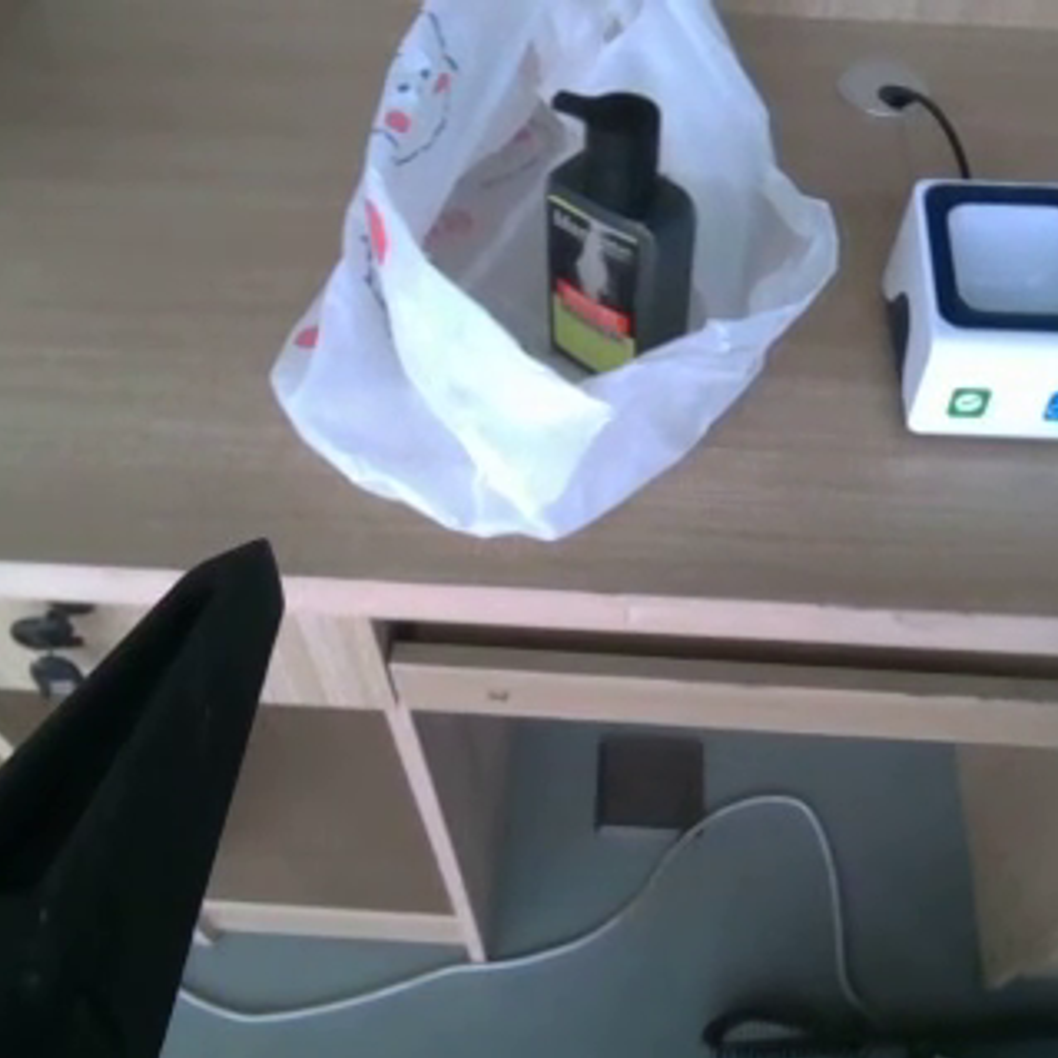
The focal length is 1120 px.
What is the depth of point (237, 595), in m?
0.114
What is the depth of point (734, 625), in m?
0.469
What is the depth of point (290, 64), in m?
0.677
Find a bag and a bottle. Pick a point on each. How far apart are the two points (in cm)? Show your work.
Bag: pixel (512, 446), depth ~ 42.3 cm
Bottle: pixel (615, 203), depth ~ 44.4 cm
Gap across the image ~ 10.8 cm
Depth gap = 44.4 - 42.3 = 2.1 cm
Distance = sqrt(gap across the image**2 + depth gap**2) = sqrt(10.8**2 + 2.1**2) = 11.0 cm
